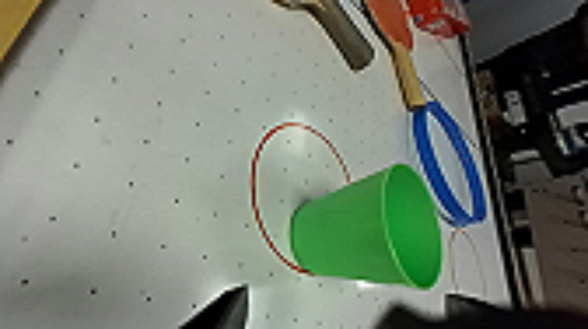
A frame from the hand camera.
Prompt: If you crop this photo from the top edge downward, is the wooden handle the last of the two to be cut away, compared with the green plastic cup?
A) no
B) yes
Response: A

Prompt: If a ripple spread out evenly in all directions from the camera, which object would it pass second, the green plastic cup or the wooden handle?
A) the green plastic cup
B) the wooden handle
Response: B

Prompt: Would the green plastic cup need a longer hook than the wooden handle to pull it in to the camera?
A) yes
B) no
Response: B

